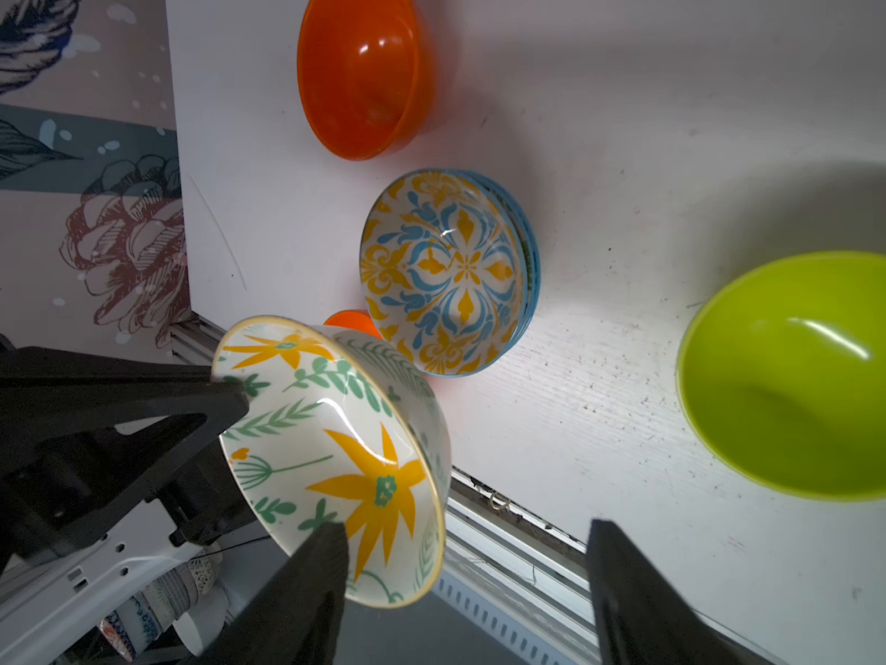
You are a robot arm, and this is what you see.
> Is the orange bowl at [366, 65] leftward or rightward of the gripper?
left
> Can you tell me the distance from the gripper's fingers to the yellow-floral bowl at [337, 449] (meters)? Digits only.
0.114
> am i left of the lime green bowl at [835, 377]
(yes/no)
Yes
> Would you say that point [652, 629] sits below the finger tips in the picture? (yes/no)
Yes
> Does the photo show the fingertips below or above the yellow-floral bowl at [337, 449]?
Below
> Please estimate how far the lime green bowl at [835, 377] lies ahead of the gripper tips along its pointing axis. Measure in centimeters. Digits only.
10.7
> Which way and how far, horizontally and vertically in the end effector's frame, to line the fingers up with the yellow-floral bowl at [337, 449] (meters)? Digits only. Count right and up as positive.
[-0.066, -0.047]
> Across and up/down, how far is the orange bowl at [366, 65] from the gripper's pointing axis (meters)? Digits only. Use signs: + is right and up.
[-0.078, 0.129]
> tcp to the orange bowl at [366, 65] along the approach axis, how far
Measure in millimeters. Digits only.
276
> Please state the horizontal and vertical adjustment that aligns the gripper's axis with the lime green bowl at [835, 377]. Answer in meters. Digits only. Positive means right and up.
[0.197, -0.023]
